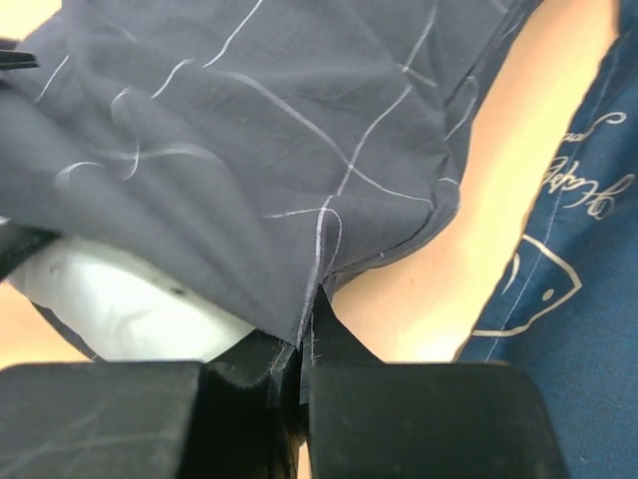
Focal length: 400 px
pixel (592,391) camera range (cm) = 22.1
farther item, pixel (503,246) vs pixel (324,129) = pixel (503,246)
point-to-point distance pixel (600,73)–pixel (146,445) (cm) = 45.4
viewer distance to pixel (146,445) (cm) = 3.0
